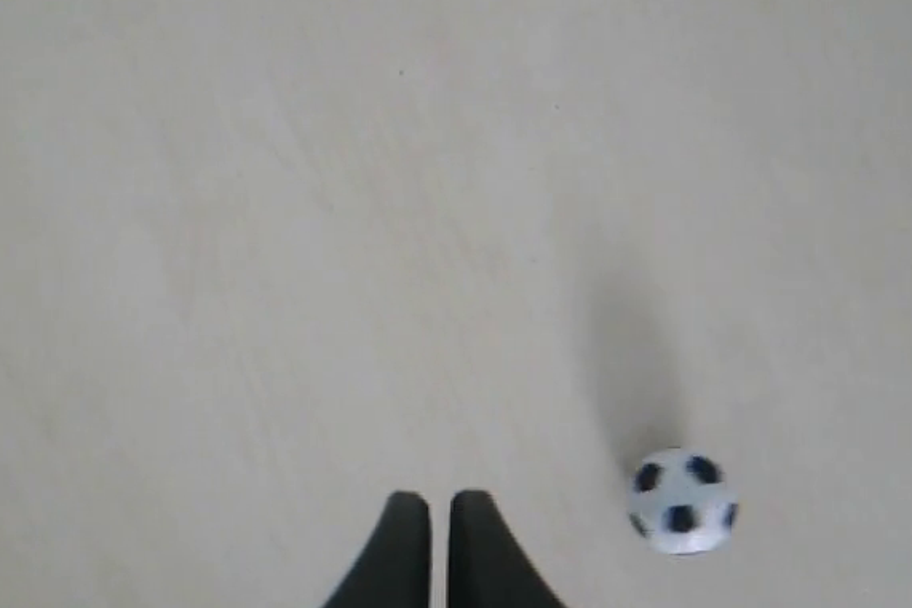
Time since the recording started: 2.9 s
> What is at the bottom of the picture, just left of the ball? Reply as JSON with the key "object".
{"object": "gripper fingers"}
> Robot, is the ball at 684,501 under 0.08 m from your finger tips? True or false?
False.
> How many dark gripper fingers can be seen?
There are two dark gripper fingers.
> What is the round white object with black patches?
A small soccer ball
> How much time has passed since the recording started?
2.9 seconds
